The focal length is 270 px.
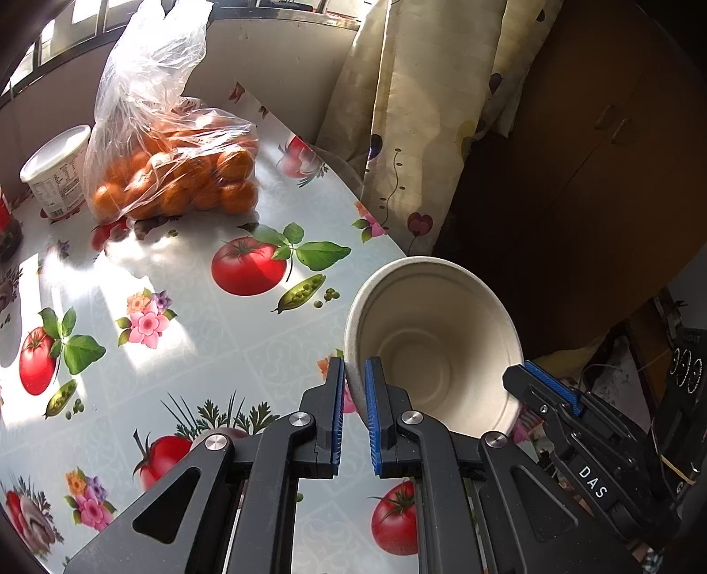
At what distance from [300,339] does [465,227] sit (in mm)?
815

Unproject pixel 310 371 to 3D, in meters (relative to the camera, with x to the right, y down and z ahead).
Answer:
(-0.030, 0.057, 0.194)

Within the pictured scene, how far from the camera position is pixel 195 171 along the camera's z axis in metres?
0.206

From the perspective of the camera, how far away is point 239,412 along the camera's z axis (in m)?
0.163

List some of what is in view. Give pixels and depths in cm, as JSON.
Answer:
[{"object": "table", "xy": [186, 345], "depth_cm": 17.5}]

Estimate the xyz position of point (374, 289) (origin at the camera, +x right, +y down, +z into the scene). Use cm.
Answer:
(1.3, -0.3, 14.8)

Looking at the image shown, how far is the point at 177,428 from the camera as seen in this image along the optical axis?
5.59 inches

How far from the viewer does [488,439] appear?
0.210ft

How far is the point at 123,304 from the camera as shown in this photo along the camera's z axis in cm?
17.1

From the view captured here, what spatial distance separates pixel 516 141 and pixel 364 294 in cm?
78.5

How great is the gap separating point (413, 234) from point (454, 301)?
286mm

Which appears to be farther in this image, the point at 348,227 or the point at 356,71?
the point at 356,71

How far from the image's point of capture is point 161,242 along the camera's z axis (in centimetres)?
21.3

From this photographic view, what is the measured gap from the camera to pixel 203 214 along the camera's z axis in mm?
245

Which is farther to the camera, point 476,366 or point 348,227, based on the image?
point 348,227

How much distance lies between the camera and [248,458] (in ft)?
0.210

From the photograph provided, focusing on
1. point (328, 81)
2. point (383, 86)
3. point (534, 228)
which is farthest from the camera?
point (534, 228)

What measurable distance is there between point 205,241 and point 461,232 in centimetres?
84.3
